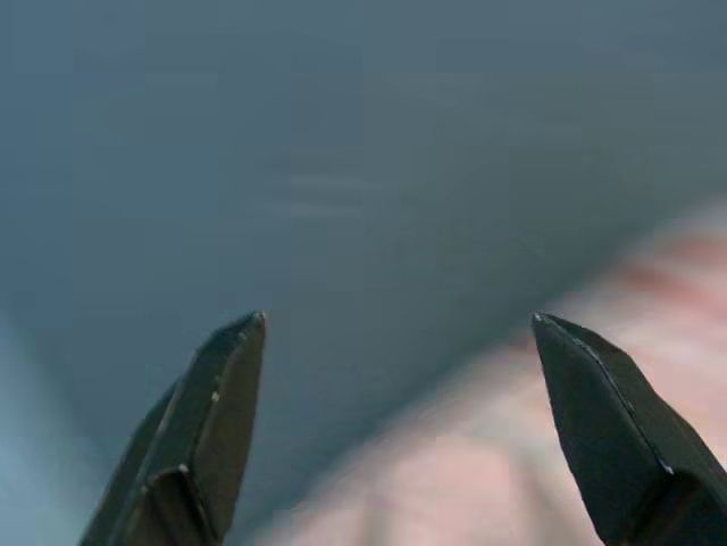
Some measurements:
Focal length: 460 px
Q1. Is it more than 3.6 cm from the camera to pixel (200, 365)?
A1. Yes

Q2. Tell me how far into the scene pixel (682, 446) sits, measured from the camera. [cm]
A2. 6.7 cm

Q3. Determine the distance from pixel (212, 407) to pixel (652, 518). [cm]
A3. 7.0 cm

